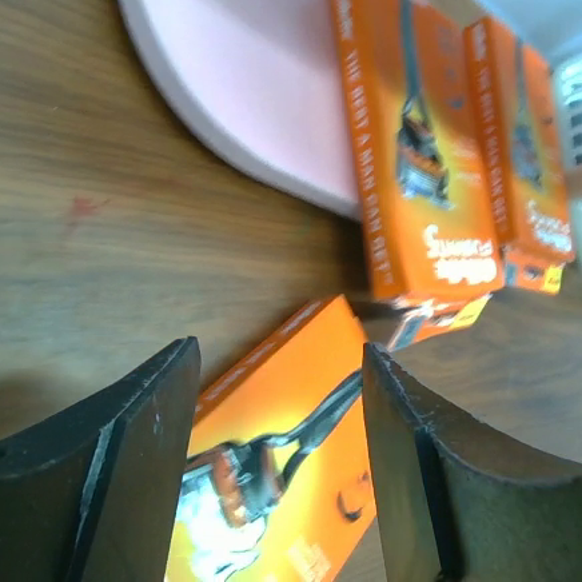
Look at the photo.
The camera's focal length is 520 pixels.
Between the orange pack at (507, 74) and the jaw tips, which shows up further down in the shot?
The jaw tips
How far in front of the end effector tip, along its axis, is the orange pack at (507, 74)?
About 11 in
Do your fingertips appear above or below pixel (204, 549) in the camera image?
Above
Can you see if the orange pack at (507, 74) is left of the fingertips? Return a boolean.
False
